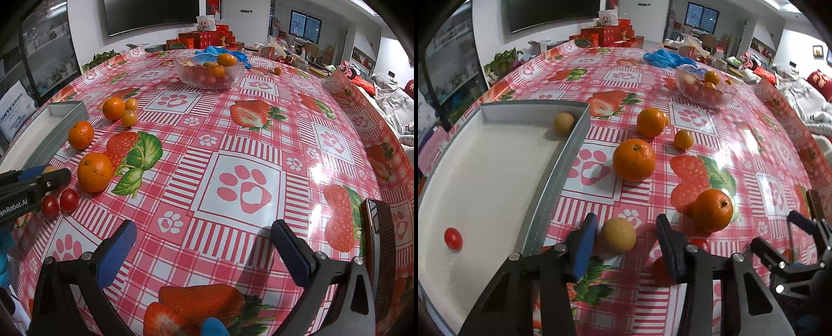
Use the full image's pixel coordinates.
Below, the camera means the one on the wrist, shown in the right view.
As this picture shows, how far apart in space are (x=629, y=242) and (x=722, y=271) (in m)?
0.063

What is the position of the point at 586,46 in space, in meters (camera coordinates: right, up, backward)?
(-0.470, 1.533, -1.363)

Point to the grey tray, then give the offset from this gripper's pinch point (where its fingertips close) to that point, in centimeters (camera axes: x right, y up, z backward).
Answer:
[562, 164], offset (-5.2, 4.5, 0.8)

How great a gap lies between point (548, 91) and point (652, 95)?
0.625 ft

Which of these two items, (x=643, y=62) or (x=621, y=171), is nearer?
(x=621, y=171)

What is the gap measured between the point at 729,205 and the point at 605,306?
12.5 centimetres

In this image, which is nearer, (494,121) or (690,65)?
(494,121)

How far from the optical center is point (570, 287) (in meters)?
0.094

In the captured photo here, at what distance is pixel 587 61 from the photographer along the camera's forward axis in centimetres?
34.8

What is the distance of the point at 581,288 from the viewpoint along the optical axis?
0.095m

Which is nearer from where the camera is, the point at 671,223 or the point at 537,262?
the point at 537,262

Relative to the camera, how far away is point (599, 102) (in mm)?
222

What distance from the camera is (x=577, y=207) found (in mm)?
131

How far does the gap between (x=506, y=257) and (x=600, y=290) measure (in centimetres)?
8.4

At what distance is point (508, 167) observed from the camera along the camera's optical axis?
0.142m

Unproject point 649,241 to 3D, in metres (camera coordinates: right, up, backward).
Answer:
(0.018, -0.051, -0.120)

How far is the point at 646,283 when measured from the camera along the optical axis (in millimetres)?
101

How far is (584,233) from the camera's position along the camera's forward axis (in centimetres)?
9.0
